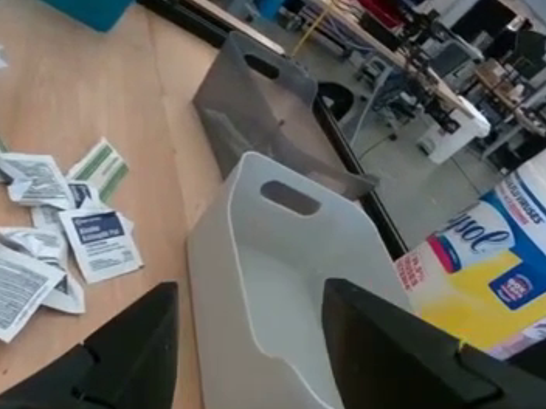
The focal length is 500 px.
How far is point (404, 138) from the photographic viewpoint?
4.400 m

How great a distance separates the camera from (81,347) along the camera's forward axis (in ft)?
0.228

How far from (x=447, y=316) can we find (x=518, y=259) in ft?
0.208

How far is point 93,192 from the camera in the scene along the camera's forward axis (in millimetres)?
332

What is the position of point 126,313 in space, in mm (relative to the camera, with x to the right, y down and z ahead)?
(-25, 19, 83)

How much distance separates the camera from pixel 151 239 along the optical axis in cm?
35.5

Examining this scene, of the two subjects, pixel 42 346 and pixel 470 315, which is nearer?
pixel 42 346

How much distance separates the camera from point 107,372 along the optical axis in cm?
6.2

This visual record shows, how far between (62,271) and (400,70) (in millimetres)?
2703

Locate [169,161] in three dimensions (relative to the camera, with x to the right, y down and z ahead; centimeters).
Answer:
(-9.3, -3.8, 44.0)

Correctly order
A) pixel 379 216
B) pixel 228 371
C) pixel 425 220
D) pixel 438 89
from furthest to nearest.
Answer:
pixel 425 220
pixel 438 89
pixel 379 216
pixel 228 371

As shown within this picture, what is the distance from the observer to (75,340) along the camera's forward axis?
0.256 metres

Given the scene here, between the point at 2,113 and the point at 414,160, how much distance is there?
164.05 inches

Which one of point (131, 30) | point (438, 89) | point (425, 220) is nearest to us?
point (131, 30)

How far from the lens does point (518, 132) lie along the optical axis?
446.0 centimetres

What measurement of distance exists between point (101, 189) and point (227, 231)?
0.101 m

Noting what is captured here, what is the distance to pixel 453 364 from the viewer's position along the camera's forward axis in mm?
71

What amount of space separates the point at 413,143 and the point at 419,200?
99.7 centimetres

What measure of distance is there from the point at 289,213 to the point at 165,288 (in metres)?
0.315

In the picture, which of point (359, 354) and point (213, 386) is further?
point (213, 386)

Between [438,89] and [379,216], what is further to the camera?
[438,89]

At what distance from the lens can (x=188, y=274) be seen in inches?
13.94

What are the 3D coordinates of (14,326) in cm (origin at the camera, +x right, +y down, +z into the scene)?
(-12.2, 5.8, 22.3)
